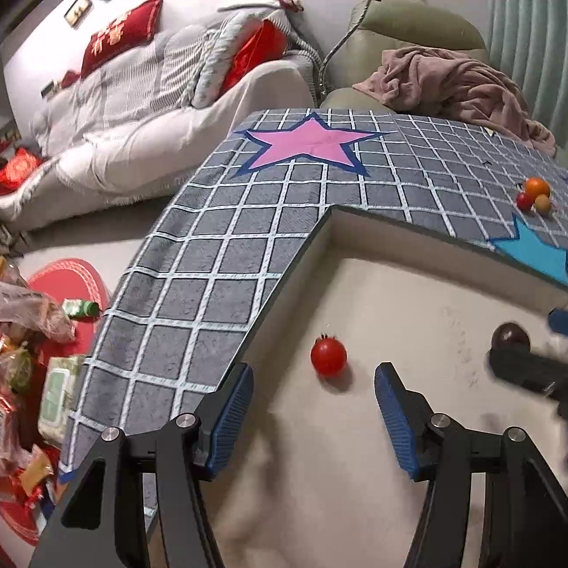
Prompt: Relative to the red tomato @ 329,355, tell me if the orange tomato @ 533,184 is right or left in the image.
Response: Right

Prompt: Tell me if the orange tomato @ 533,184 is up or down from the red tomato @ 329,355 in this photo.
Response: Up

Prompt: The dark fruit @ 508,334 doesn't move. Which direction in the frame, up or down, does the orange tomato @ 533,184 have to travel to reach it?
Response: Down

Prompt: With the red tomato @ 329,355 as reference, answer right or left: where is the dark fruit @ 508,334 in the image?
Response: Right

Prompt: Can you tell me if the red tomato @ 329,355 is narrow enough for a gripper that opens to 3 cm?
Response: Yes

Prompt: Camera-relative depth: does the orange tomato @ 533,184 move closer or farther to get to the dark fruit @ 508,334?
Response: Closer

